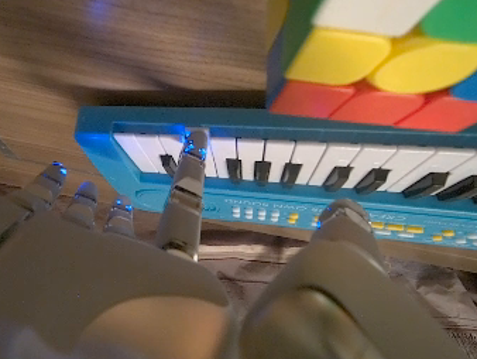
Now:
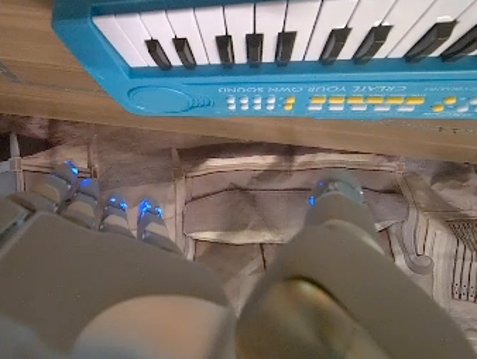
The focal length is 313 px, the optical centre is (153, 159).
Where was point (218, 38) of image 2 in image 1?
[228, 160]
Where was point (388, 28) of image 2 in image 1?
[387, 172]
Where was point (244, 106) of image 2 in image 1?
[249, 216]
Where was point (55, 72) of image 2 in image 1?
[54, 154]
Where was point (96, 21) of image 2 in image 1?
[117, 137]
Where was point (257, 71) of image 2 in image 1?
[264, 189]
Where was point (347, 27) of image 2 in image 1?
[349, 166]
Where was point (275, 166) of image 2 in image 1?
[264, 256]
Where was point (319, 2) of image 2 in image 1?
[325, 145]
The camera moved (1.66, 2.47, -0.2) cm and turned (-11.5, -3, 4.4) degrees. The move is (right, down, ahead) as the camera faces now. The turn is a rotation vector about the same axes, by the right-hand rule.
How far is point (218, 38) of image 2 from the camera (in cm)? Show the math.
In image 1: (228, 160)
Lens distortion: small, but non-square pixels can throw off triangulation
Depth by eye ≈ 19.6 cm
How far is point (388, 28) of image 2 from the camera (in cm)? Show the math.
In image 1: (387, 172)
Lens distortion: small, but non-square pixels can throw off triangulation
Depth by eye ≈ 16.8 cm
